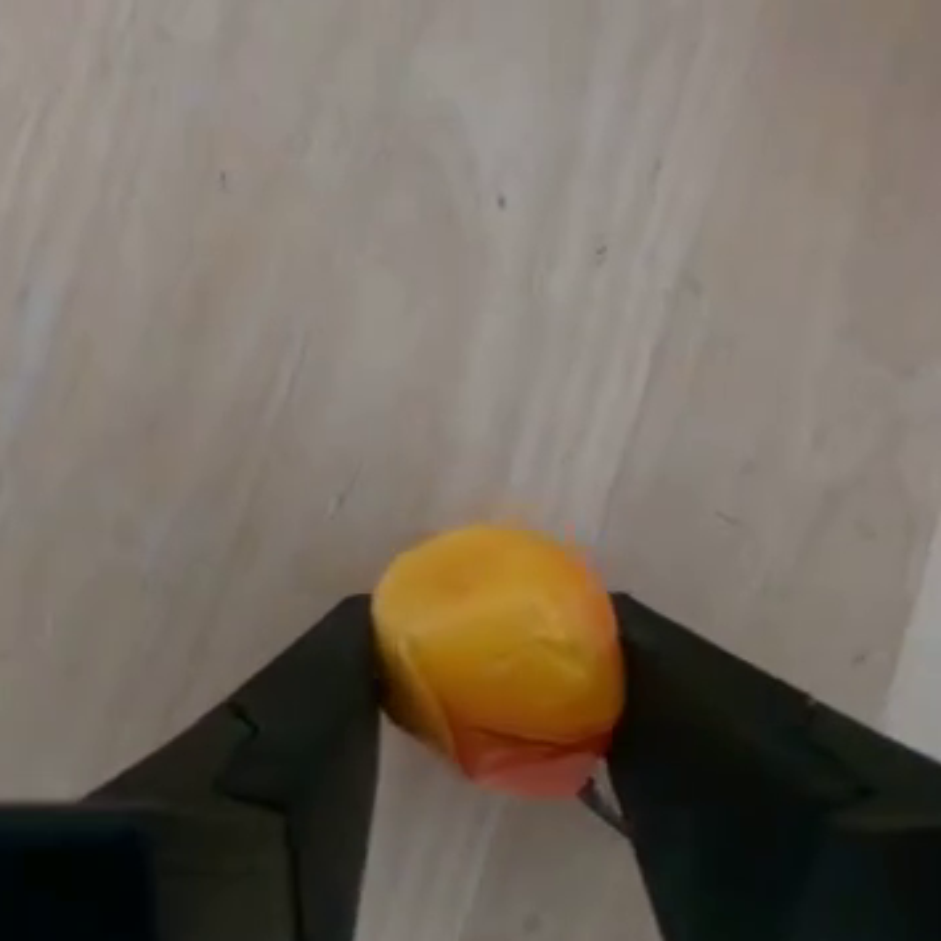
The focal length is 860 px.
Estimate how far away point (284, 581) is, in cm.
11.6
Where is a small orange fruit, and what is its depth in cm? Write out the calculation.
Location: (494, 658)
Endpoints: (497, 526), (497, 788)
Size in pixels = 788 - 526 = 262 px
True size ≈ 2.8 cm
Distance = focal length · true size / size in pixels = 860 · 2.8 / 262 = 9.2 cm
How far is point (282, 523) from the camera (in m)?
0.116
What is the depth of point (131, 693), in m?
0.113
